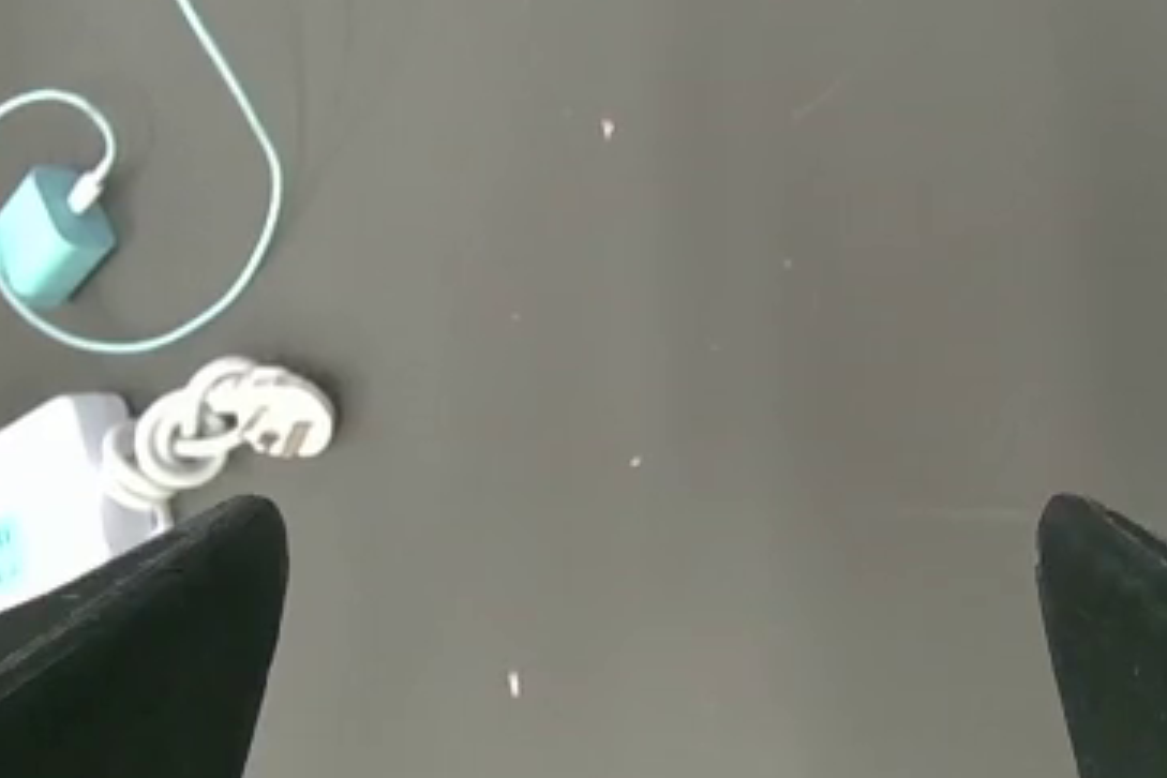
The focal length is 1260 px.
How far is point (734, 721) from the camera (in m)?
0.383
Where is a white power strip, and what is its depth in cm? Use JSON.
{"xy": [8, 522], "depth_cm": 51.2}
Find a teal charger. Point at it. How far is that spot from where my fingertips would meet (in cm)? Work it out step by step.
Where the fingertips would meet: at (659, 519), depth ≈ 14.9 cm
Teal charger: at (43, 242), depth ≈ 50.7 cm
Ahead = object depth − fingertip depth = 50.7 − 14.9 = 35.8 cm
Right of the fingertips ≈ -25.9 cm
Down from the fingertips ≈ -6.3 cm
Straight-line distance = √(ahead² + right² + down²) = √(35.8² + (-25.9)² + (-6.3)²) = 44.6 cm
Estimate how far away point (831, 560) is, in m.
0.368
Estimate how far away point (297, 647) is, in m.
0.471
